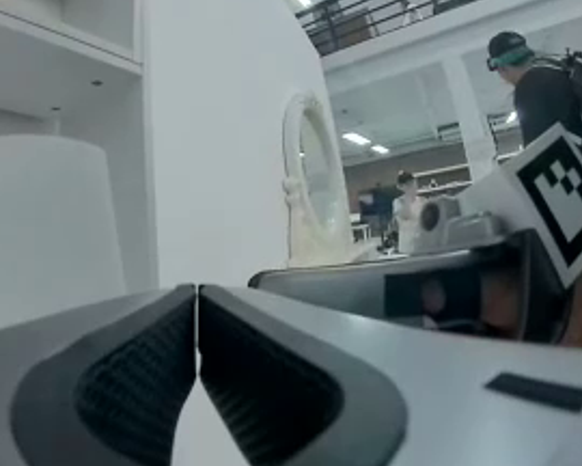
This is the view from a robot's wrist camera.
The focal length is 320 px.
true distance the surface at (270,167) to the shade seen at (42,229) ... 1.01 meters
the shade seen at (42,229) z-depth ... 0.18 meters
the surface at (477,162) camera depth ... 3.34 meters
the surface at (212,184) distance from viewpoint ... 0.84 meters
farther one between the surface at (324,242) and the surface at (270,167) ... the surface at (324,242)
Distance (the surface at (281,121), the surface at (212,184)) ... 0.58 meters
camera proximity the surface at (281,121) vs the surface at (309,55) ... the surface at (281,121)
